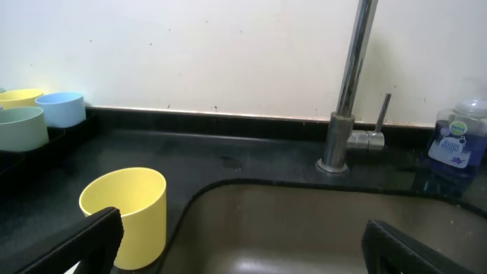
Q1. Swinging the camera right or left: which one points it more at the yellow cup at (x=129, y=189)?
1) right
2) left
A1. 2

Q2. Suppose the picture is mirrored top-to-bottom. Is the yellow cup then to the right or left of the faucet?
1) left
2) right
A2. 1

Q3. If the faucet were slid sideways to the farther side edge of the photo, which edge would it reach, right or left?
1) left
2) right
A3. 1

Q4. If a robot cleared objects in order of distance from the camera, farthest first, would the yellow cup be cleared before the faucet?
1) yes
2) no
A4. 2

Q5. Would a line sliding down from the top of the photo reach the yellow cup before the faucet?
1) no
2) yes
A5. 1

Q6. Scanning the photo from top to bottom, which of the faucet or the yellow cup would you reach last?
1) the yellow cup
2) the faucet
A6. 1

